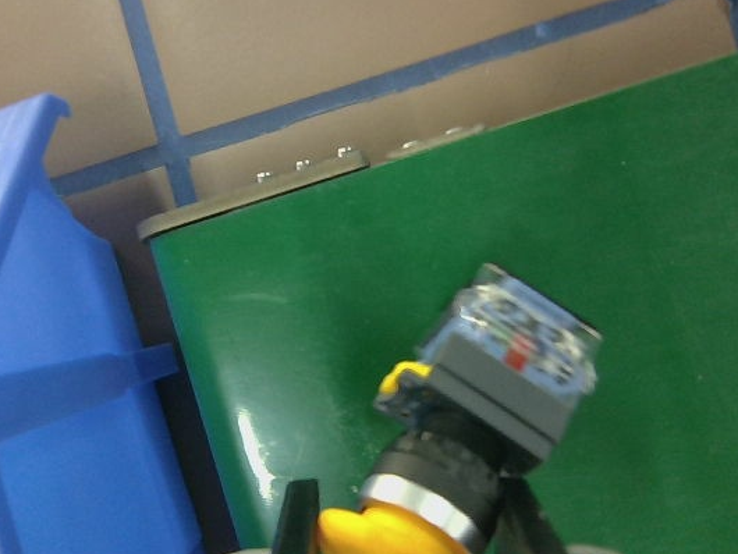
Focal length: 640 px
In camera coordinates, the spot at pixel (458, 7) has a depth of 265 mm.
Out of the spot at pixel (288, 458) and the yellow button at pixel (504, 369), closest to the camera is the yellow button at pixel (504, 369).
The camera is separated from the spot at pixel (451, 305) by 173 mm.
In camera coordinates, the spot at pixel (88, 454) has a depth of 198 mm.
